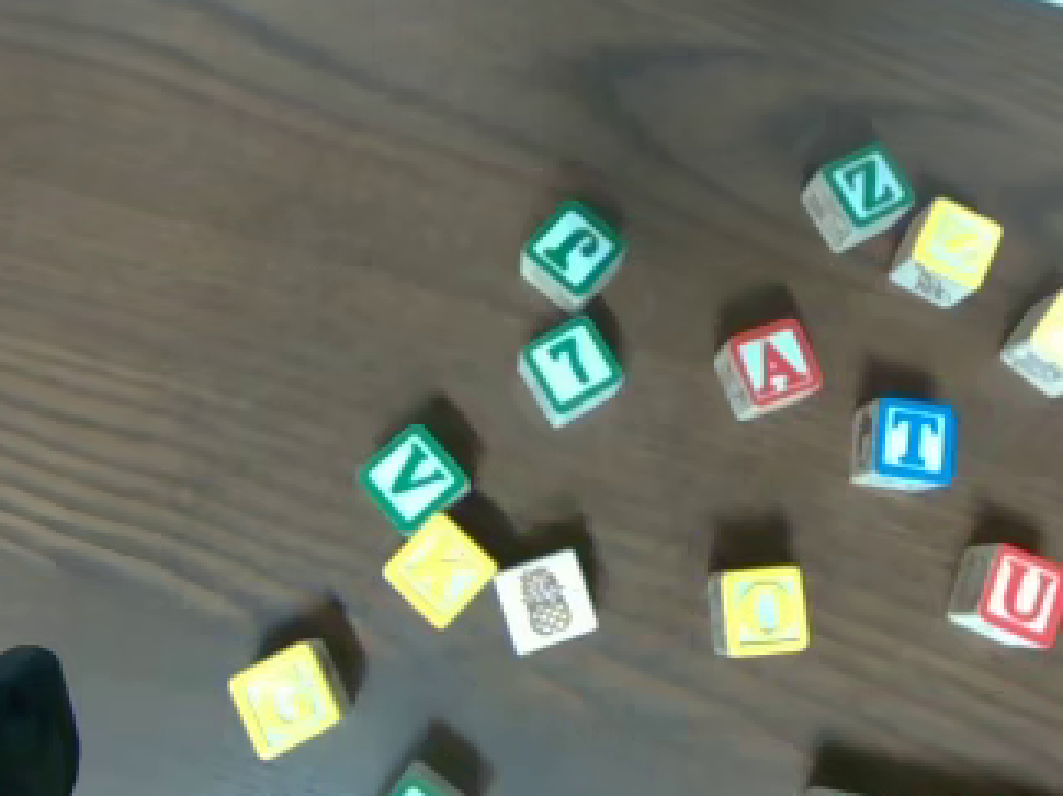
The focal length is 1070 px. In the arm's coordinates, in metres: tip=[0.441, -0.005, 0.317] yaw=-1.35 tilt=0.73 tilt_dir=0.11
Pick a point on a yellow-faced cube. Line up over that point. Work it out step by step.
Yellow-faced cube: at (287, 689)
Going straight down, the gripper lands at: (499, 649)
Gap right in the picture ≈ -0.073 m
Gap up in the picture ≈ -0.013 m
Picture right, in the arm's axes = (cos(yaw), sin(yaw)) = (cos(-1.35), sin(-1.35)) = (0.219, -0.976)
Picture up, in the arm's axes = (-sin(yaw), cos(yaw)) = (0.976, 0.219)
Move = gap right × picture right + gap up × picture up = -0.073 × (0.219, -0.976) + (-0.013) × (0.976, 0.219) = (-0.029, 0.068) m
Target = tip + move = (0.441, -0.005) + (-0.029, 0.068) = (0.412, 0.063) m
Distance to move = √((-0.029)² + 0.068²) = 0.074 m
Lined up before moving (within 0.02 m)? 0.074 ≥ 0.02, so no
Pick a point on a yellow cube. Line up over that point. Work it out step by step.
Yellow cube: at (439, 567)
Going straight down, the gripper lands at: (499, 649)
Gap right in the picture ≈ -0.022 m
Gap up in the picture ≈ 0.029 m
Picture right, in the arm's axes = (cos(yaw), sin(yaw)) = (cos(-1.35), sin(-1.35)) = (0.219, -0.976)
Picture up, in the arm's axes = (-sin(yaw), cos(yaw)) = (0.976, 0.219)
Move = gap right × picture right + gap up × picture up = -0.022 × (0.219, -0.976) + 0.029 × (0.976, 0.219) = (0.023, 0.028) m
Target = tip + move = (0.441, -0.005) + (0.023, 0.028) = (0.464, 0.023) m
Distance to move = √(0.023² + 0.028²) = 0.036 m
Lined up before moving (within 0.02 m)? 0.036 ≥ 0.02, so no
